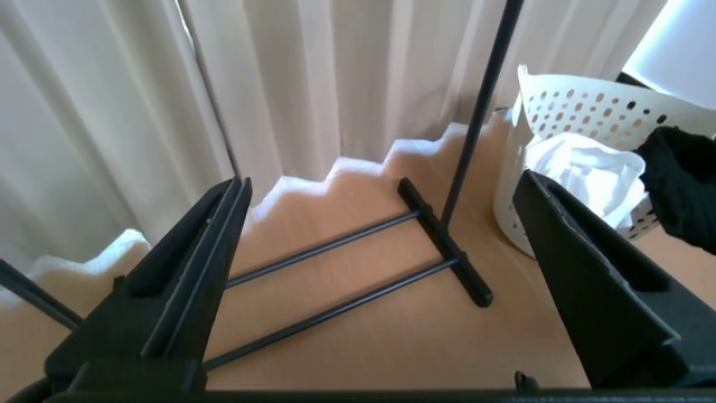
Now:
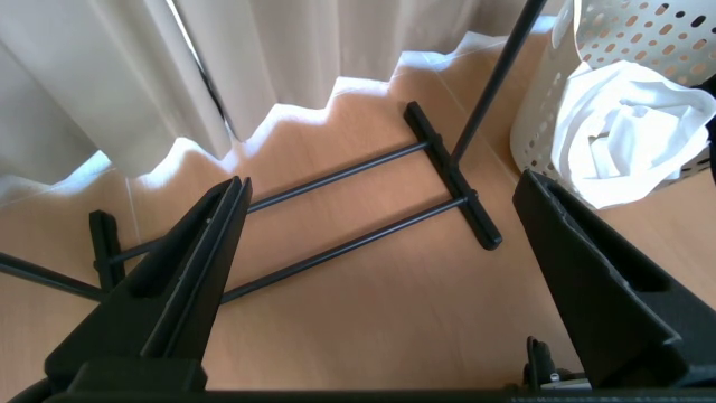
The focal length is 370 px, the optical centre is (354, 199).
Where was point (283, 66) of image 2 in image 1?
[292, 150]
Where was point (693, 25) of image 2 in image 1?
[627, 108]
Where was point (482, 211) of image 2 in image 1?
[473, 270]
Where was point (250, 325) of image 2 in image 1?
[255, 382]
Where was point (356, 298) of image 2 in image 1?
[357, 354]
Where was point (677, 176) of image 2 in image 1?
[630, 224]
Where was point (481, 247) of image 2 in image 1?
[475, 305]
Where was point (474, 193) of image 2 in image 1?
[464, 254]
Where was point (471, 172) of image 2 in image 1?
[460, 236]
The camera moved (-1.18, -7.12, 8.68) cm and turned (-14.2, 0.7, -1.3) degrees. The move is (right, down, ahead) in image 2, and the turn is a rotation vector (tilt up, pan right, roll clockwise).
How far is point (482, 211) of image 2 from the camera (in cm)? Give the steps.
Match in image 1: (473, 270)
Lens distortion: small
Corrected for the turn = (473, 270) rotated by (14.2, -0.7, 1.3) degrees = (465, 180)
Parallax in y = 180 − 211 = -31 px
Pixels from centre = 180 − 199 = -19 px
Depth = (focal length × move down − pixels from centre × move ahead) / parallax = (370 × (-7.12) − (-19) × 8.68) / (-31) = (-2634.4 − (-164.92)) / (-31) = -2469.48 / (-31) = 79.7 cm
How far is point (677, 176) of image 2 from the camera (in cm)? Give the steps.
Match in image 1: (630, 224)
Lens distortion: small
Corrected for the turn = (630, 224) rotated by (14.2, -0.7, 1.3) degrees = (627, 138)
Parallax in x = 627 − 677 = -50 px
Pixels from centre = 627 − 354 = 273 px
Depth = (focal length × move right − pixels from centre × move ahead) / parallax = (370 × (-1.18) − 273 × 8.68) / (-50) = (-436.6 − 2369.64) / (-50) = -2806.24 / (-50) = 56.1 cm
